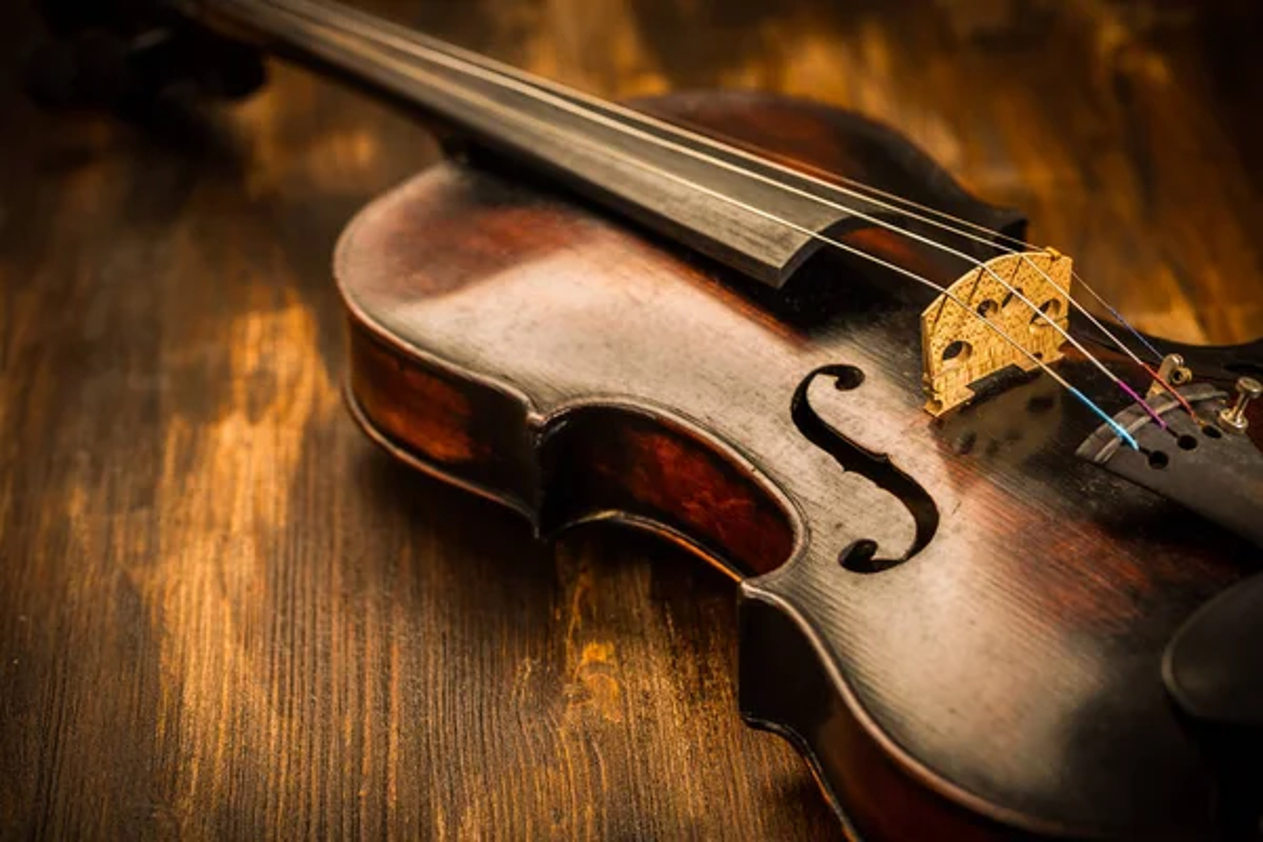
The violin bridge — real length in metres? Leave out the unit.
0.042
What's the z-distance of the f-hole from the camera in metres? Leave out the unit.
0.427
